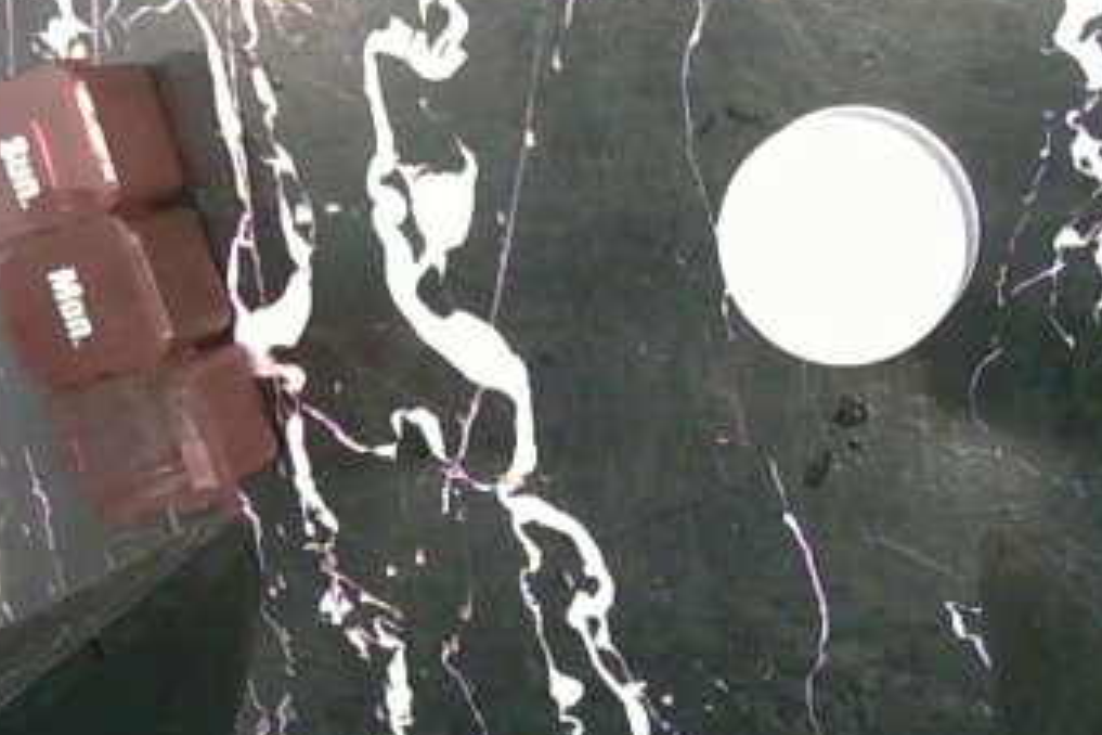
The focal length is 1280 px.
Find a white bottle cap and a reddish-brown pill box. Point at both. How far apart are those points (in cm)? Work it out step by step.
White bottle cap: at (853, 206), depth: about 19.4 cm
Reddish-brown pill box: at (63, 141), depth: about 23.2 cm
Offset in the image plane: about 13.8 cm
Depth offset = 23.2 - 19.4 = 3.8 cm
Distance = sqrt(offset in the image plane^2 + depth offset^2) = sqrt(13.8^2 + 3.8^2) = 14.3 cm
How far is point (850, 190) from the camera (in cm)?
19.3
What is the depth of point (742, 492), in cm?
22.8
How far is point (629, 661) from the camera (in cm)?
24.8
